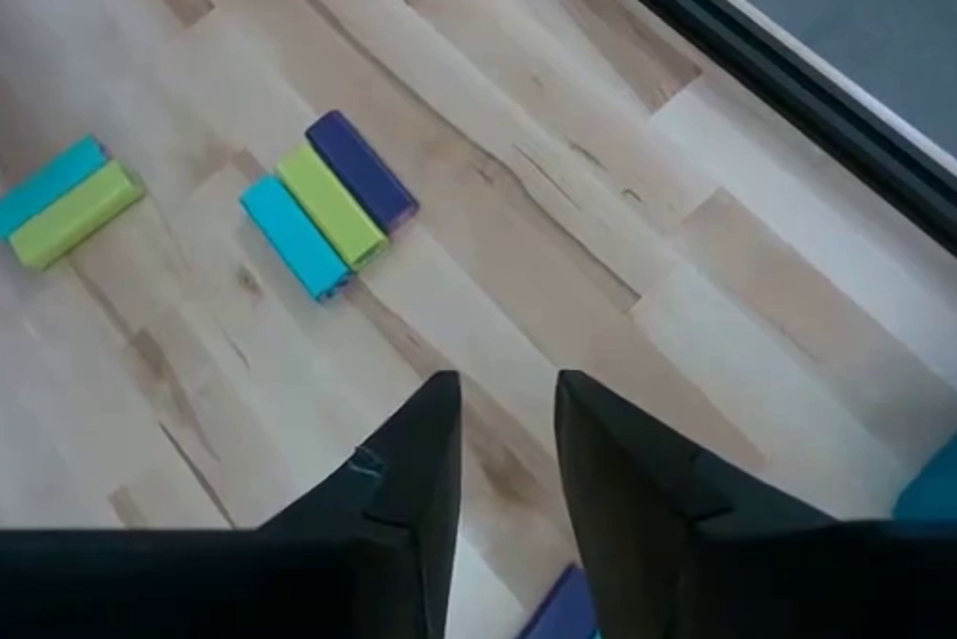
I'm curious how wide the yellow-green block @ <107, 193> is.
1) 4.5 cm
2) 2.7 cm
2
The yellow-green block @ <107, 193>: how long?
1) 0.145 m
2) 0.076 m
2
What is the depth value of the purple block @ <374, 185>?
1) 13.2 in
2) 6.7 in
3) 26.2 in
1
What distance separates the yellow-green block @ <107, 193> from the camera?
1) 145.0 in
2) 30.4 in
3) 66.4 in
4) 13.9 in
4
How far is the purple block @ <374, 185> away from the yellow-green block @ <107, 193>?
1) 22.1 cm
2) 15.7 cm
2
